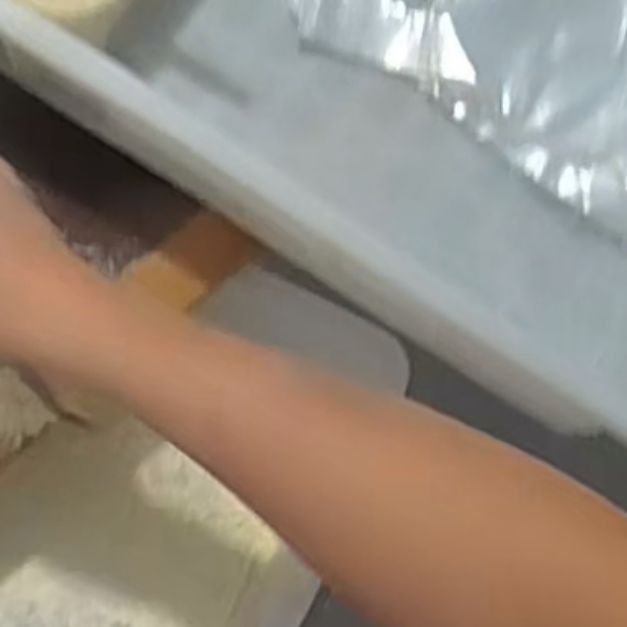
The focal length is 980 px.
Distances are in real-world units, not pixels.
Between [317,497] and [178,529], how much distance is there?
32.5 centimetres

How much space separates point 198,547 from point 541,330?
27.6 cm

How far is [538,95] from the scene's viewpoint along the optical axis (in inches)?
24.31

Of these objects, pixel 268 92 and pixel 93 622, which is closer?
pixel 268 92

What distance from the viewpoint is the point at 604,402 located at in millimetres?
568

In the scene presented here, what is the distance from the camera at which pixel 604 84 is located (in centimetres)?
62.9

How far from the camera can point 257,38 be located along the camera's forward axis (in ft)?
1.926

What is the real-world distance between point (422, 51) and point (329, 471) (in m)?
0.316

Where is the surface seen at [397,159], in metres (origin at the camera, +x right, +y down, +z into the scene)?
(0.050, -0.094, 0.595)

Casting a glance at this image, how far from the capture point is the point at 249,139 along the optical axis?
576 mm

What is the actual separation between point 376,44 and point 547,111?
0.379 ft

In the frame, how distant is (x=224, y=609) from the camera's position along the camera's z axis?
2.202 ft

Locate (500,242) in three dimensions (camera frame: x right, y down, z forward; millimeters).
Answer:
(113, -44, 609)

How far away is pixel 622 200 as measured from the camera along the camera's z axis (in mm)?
627

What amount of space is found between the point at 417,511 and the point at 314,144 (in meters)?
0.280

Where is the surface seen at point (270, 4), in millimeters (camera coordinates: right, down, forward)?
(-27, -190, 589)

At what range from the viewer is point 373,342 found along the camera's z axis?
649mm

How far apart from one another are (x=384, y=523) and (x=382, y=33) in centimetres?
33.5

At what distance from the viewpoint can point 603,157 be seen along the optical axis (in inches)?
24.57
